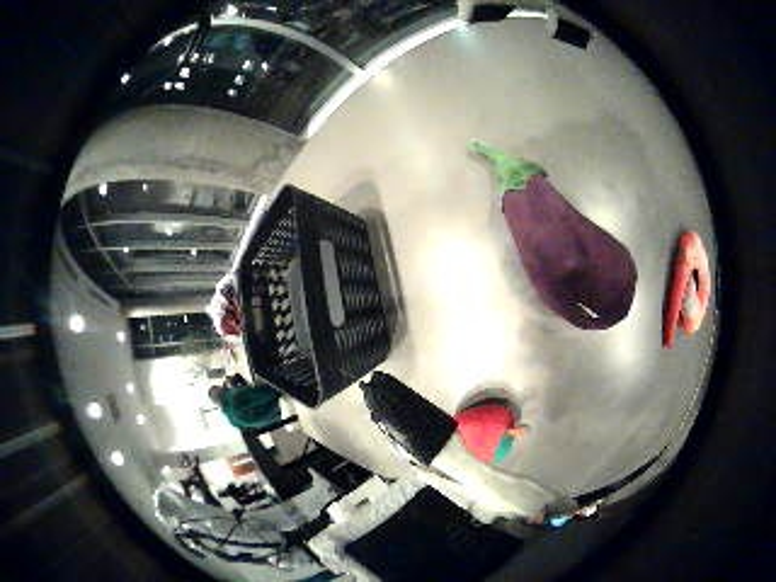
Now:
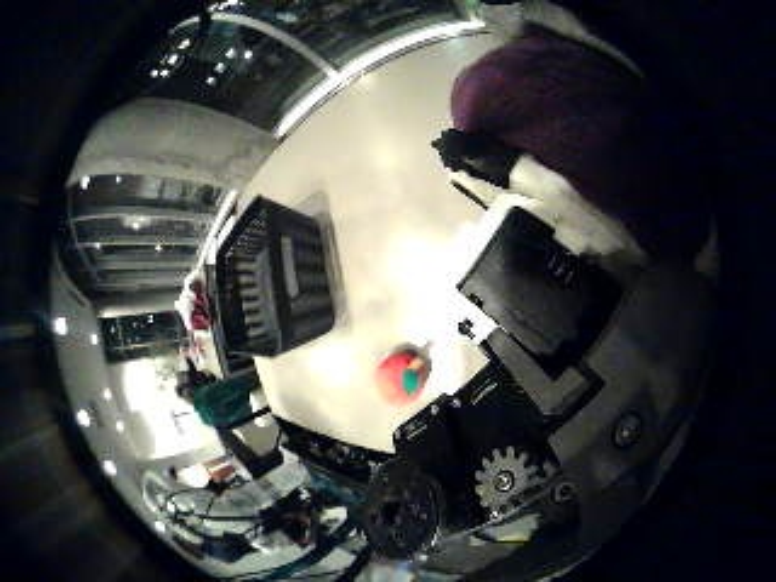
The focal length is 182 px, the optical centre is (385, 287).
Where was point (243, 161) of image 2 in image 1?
[273, 164]
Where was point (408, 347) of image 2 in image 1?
[493, 394]
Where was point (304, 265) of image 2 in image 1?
[350, 280]
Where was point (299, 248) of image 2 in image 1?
[343, 257]
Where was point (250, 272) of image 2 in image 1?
[282, 282]
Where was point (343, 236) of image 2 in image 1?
[398, 238]
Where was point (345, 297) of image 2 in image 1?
[404, 316]
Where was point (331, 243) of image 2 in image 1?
[384, 247]
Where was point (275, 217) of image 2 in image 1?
[310, 214]
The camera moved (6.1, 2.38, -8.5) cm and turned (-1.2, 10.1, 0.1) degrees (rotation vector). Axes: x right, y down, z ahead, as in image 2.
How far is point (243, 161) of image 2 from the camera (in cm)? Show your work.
In image 1: (273, 164)
Lens distortion: too large to triangulate
Estimated depth: about 92.7 cm
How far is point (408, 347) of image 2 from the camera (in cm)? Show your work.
In image 1: (493, 394)
Lens distortion: too large to triangulate
Estimated depth: about 29.3 cm
